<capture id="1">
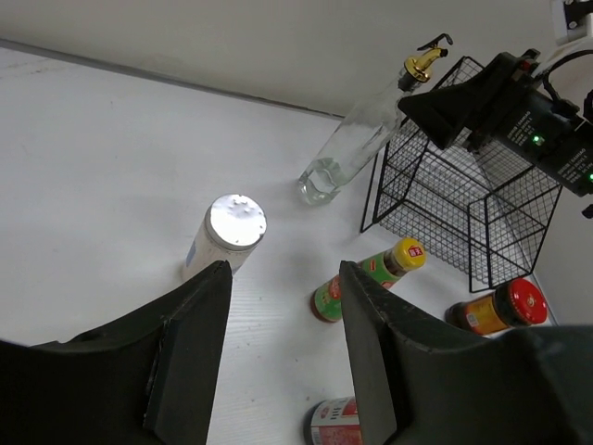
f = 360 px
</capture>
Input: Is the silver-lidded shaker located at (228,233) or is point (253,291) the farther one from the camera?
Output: point (253,291)
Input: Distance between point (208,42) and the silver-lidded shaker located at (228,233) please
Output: 380 millimetres
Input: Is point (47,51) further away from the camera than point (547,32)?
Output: no
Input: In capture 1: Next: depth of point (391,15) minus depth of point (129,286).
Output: 176 millimetres
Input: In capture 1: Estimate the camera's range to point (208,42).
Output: 555 millimetres
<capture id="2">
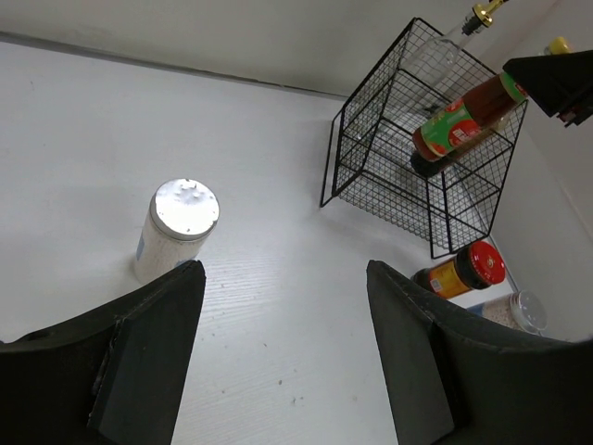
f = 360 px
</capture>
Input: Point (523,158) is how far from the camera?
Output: 799 millimetres
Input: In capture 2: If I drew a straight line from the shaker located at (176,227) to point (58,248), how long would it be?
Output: 175 millimetres
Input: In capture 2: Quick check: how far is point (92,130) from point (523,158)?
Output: 835 millimetres
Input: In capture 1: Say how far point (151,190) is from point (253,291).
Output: 186 millimetres
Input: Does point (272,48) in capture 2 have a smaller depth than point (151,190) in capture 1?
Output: no
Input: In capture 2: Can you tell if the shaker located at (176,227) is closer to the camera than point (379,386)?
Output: yes
